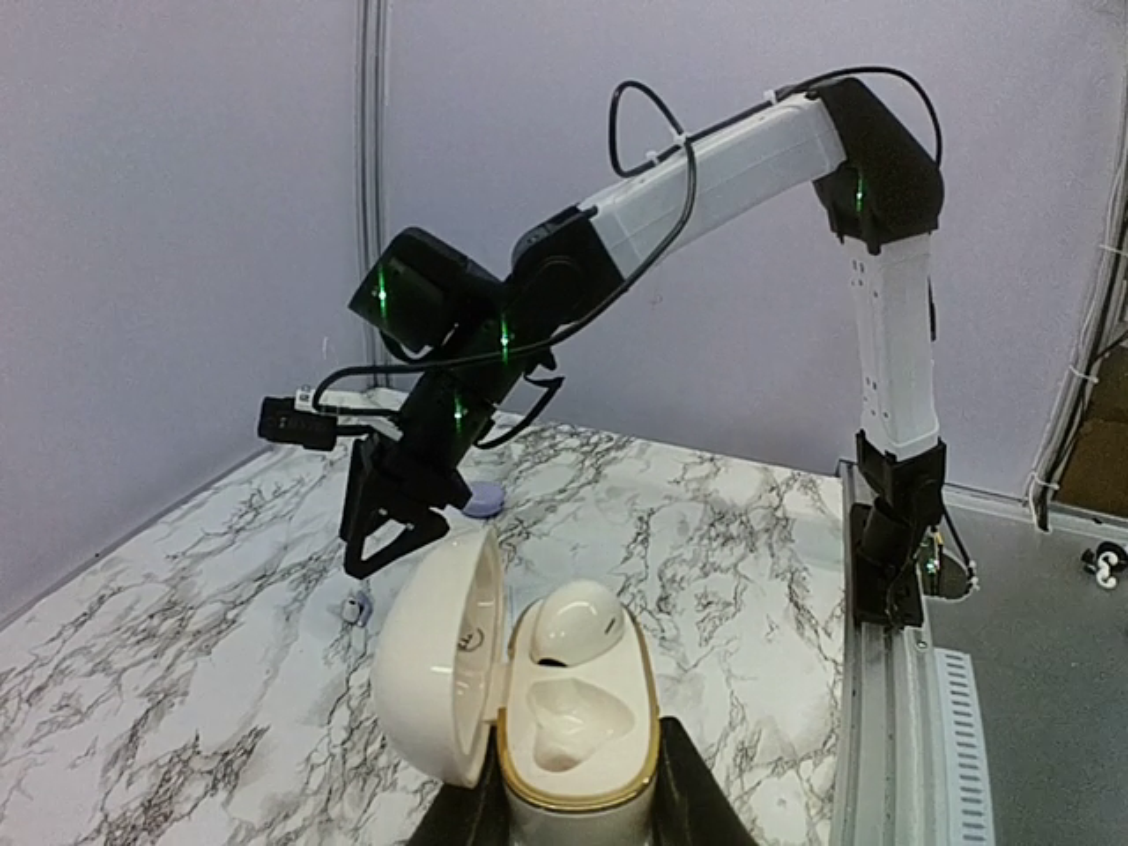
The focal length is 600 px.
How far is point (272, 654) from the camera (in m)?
0.41
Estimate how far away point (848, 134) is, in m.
0.31
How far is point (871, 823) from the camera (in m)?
0.30
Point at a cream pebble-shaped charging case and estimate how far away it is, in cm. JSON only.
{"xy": [577, 727], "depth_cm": 7.8}
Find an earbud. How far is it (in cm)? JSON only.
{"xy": [582, 617], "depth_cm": 9.4}
